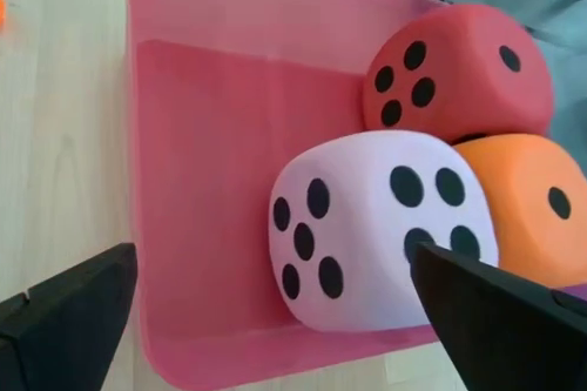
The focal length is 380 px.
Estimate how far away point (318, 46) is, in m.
0.28
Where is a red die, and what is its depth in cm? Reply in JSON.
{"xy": [458, 85], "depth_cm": 20.7}
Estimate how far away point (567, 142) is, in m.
2.08
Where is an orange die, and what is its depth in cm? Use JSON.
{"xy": [535, 186], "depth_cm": 18.9}
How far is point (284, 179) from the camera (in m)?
0.19
